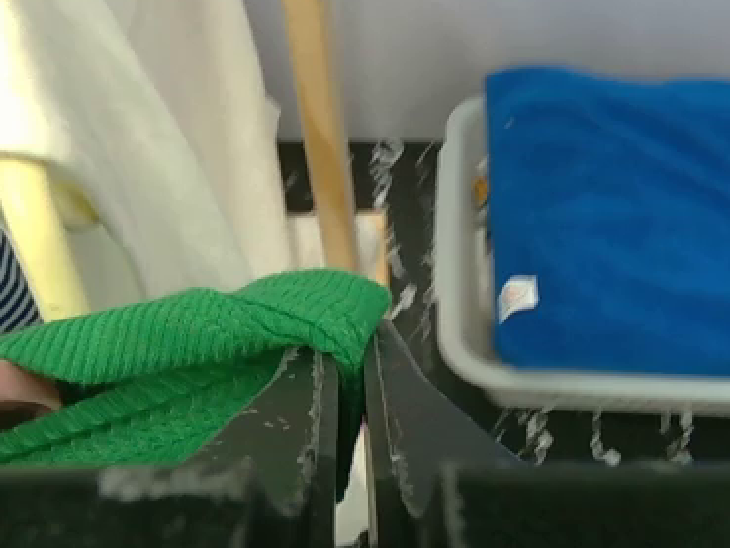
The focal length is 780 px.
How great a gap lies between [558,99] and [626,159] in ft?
0.239

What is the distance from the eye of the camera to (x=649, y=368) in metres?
0.483

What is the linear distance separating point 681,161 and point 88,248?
474 millimetres

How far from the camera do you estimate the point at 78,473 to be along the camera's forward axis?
0.035 meters

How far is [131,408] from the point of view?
13.1cm

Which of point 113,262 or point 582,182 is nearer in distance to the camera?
point 113,262

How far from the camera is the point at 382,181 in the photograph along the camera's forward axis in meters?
0.719

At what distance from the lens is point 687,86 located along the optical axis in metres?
0.596

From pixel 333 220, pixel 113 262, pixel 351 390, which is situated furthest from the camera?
pixel 333 220

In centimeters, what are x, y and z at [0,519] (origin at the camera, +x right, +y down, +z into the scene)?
(-1.6, 1.0, 3.4)

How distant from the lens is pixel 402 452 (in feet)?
0.266

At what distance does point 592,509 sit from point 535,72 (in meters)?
0.623

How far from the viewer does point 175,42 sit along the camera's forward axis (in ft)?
1.048

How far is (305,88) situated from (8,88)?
20.4 cm

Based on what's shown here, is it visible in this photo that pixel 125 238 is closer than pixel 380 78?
Yes

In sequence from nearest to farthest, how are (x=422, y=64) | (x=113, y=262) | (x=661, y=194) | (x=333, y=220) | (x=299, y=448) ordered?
1. (x=299, y=448)
2. (x=113, y=262)
3. (x=333, y=220)
4. (x=661, y=194)
5. (x=422, y=64)

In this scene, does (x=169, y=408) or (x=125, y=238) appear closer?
(x=169, y=408)

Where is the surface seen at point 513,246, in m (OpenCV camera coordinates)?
(0.101, -0.019, 0.531)

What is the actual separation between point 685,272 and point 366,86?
1.079 ft

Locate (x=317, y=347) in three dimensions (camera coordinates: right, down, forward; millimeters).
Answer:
(-7, 11, 120)

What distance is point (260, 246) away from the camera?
0.420 meters

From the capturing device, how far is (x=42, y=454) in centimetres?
12.7

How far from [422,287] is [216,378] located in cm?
52.0
